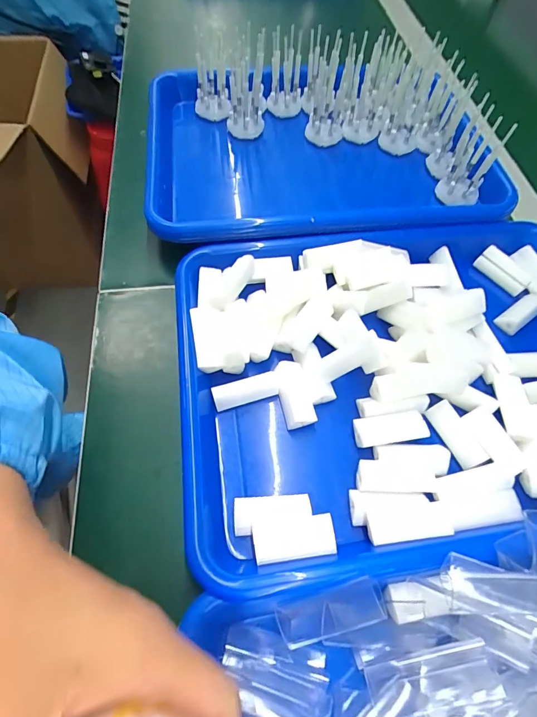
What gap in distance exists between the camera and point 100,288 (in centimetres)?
32.6

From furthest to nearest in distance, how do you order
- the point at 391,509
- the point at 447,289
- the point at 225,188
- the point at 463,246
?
the point at 225,188, the point at 463,246, the point at 447,289, the point at 391,509

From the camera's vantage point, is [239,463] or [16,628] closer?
[16,628]

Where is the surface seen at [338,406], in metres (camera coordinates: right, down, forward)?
(0.049, 0.034, 0.272)

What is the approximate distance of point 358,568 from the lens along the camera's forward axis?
0.201 m

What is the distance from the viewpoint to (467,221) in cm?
33.7

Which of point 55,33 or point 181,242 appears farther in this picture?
point 55,33

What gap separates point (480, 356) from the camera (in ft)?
0.910

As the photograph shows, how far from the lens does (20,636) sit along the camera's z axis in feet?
0.414

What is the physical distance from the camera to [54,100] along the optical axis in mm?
824

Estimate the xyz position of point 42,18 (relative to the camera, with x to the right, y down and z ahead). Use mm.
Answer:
(-528, -795, 900)

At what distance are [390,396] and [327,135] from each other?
296mm

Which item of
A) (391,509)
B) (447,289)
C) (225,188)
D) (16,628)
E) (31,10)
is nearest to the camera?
(16,628)

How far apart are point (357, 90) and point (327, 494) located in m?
0.398

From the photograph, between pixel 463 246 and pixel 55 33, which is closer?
pixel 463 246

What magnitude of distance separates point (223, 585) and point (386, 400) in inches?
5.91

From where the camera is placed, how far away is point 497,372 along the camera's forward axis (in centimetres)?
27.4

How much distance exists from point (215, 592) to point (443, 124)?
0.454 metres

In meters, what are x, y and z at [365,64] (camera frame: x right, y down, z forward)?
(0.098, -0.295, 0.387)

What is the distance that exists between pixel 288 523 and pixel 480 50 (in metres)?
0.961

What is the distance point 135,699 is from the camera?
0.429ft

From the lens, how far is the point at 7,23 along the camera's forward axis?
918 mm

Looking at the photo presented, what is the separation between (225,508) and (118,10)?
1.187 meters
